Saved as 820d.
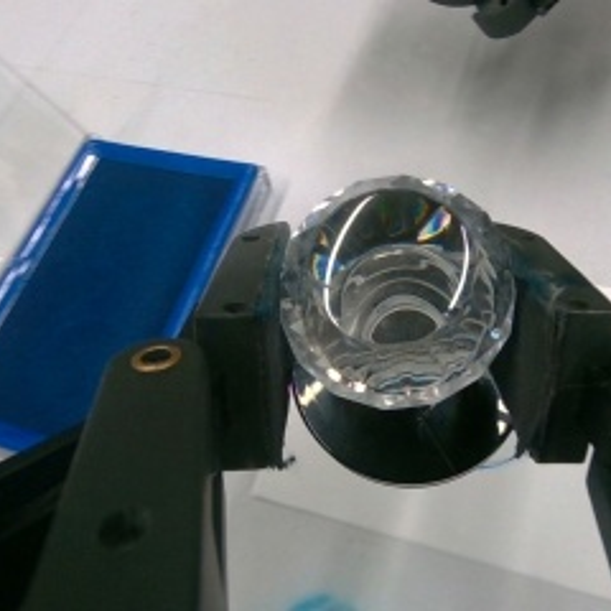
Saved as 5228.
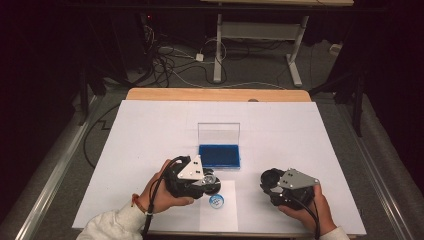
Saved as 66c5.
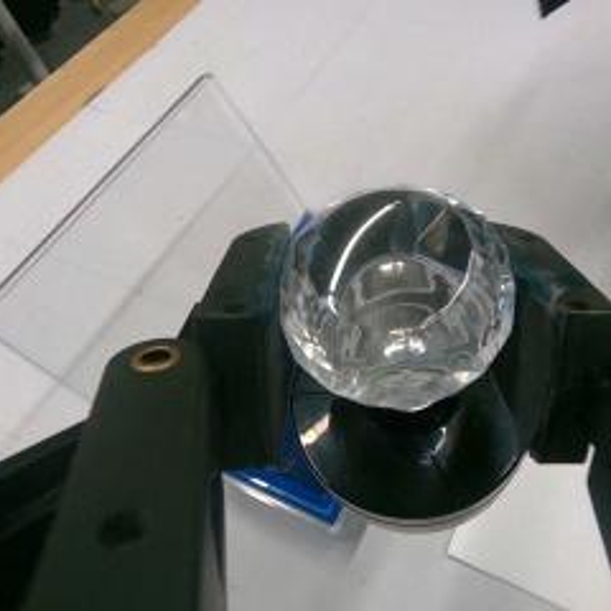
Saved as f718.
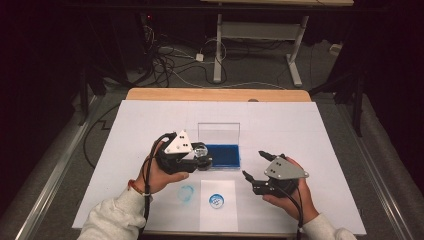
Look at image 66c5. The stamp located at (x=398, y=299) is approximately 3.4 centimetres in width.
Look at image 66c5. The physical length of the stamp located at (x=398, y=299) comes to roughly 6.4 centimetres.
